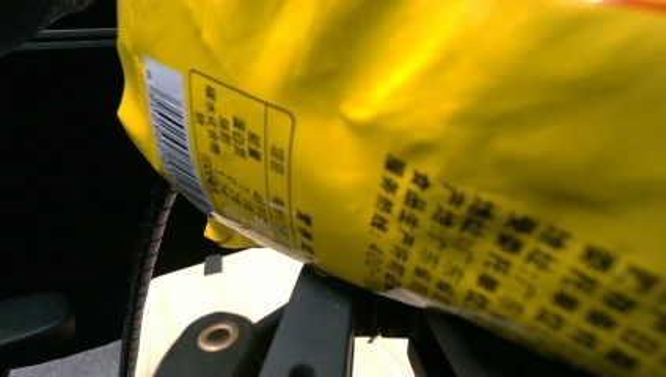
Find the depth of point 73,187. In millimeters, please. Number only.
689
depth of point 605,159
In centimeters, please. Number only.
3.8
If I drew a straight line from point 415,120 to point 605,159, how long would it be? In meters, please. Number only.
0.023
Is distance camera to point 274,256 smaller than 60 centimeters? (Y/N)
Y
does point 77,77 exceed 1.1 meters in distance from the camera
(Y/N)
N
